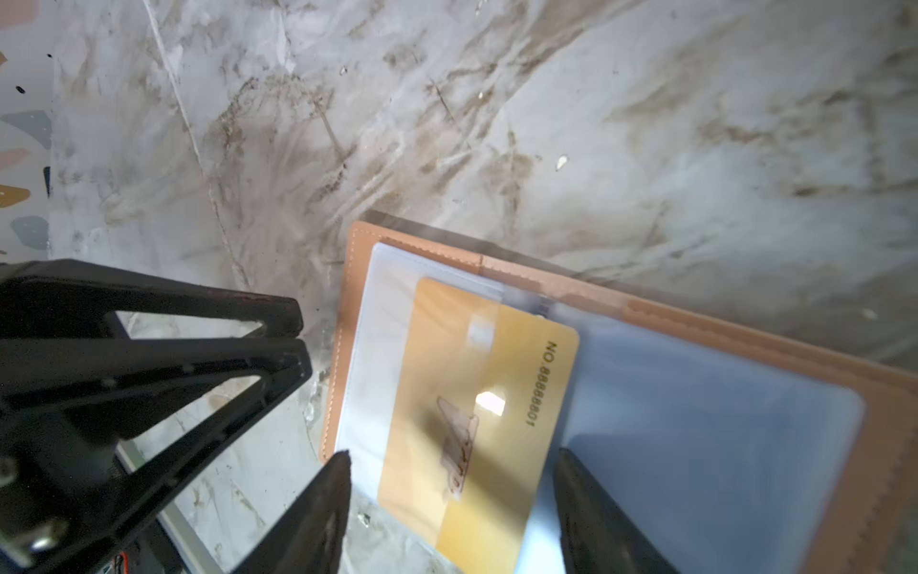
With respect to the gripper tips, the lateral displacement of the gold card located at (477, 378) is 0.3 in to the right.
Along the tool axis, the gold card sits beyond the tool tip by 0.6 in.
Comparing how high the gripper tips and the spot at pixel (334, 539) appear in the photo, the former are higher.
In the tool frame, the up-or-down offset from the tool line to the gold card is 0.7 in up.
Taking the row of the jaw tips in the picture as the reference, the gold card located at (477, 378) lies above it.
